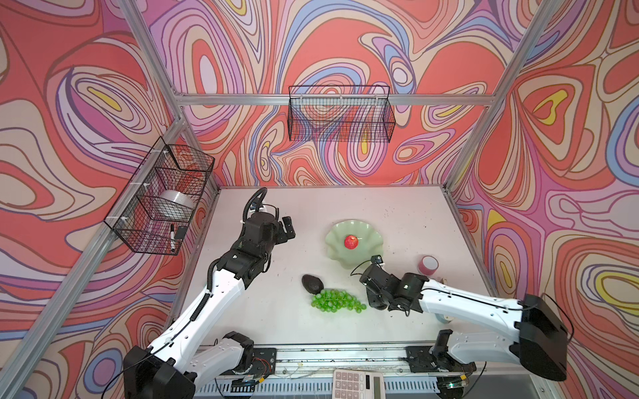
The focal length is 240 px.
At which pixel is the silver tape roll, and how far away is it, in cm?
(184, 201), 74.8 cm
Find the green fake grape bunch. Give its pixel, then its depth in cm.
(329, 300), 83.7 cm
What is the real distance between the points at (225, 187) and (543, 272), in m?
1.322
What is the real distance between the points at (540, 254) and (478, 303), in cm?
44.9
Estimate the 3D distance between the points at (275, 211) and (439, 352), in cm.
58.5
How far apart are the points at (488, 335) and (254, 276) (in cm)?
54.5
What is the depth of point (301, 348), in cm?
77.9
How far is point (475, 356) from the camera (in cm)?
57.7
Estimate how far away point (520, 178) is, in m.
0.825
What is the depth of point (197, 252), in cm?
105.1
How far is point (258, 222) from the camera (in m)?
0.558
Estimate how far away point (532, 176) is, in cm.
78.0
